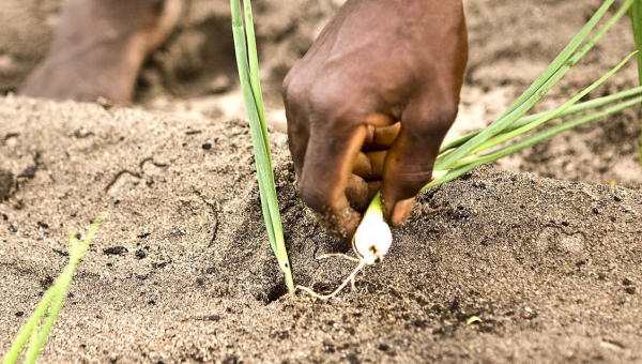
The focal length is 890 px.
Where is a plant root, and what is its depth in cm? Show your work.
Position in the image: (339, 288)
Opposite edges: (311, 296), (366, 263)
Apparent size = √((366 - 311)² + (296 - 263)²) = 64 px
Physical size ≈ 3.3 cm
Depth = focal length × physical size / apparent size = 890 × 3.3 / 64 = 45.9 cm
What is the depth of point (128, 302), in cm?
47.9
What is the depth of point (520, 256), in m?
0.472
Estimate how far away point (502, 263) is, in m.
0.469
